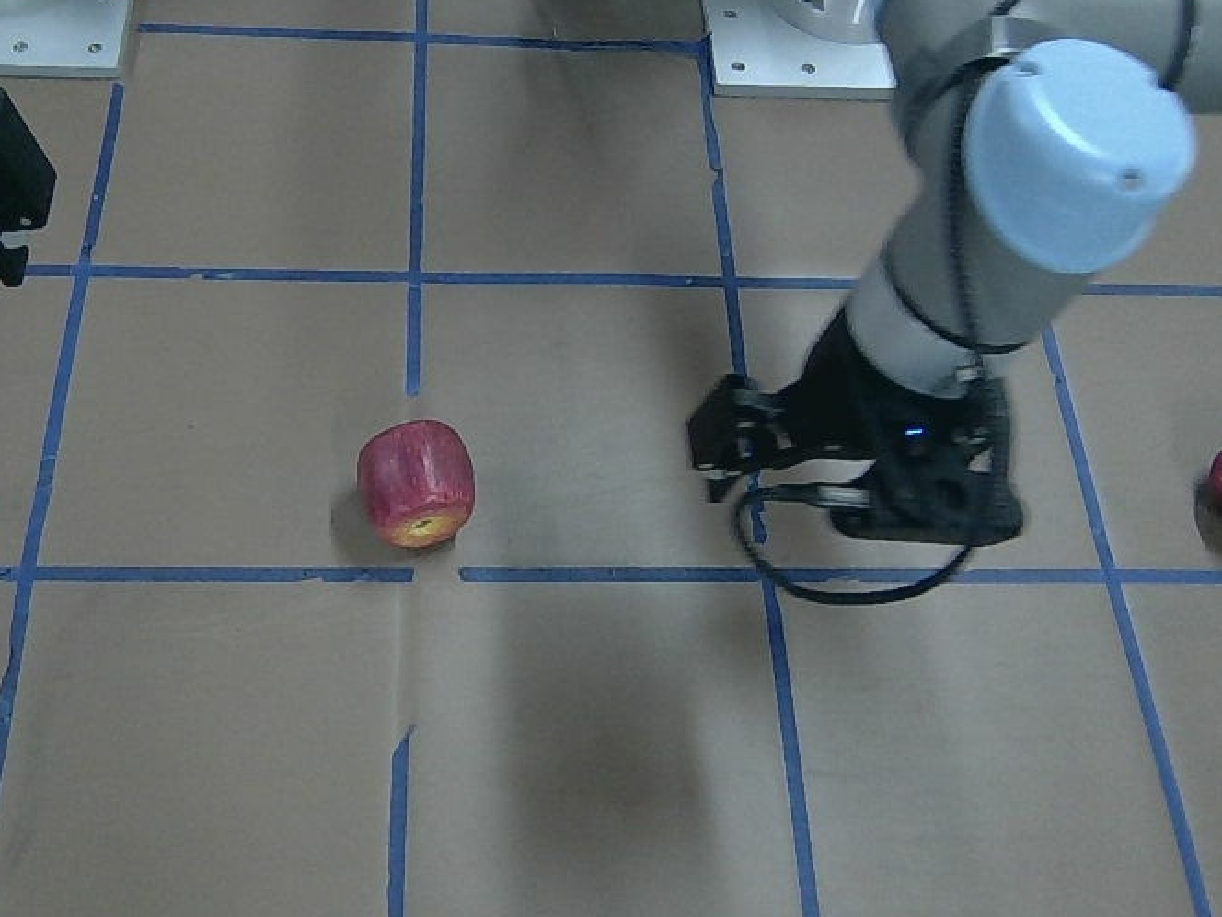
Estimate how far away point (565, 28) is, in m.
1.100
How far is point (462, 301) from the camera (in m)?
0.958
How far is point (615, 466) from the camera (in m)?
0.899
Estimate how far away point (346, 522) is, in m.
0.864
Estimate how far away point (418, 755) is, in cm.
79.6
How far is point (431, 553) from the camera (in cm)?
85.9
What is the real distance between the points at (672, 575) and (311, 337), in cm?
31.3
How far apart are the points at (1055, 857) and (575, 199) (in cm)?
56.9
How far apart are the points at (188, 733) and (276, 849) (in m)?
0.091
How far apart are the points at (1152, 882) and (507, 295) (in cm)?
56.9
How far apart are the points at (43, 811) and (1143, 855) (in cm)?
66.8
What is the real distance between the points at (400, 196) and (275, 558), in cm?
31.1
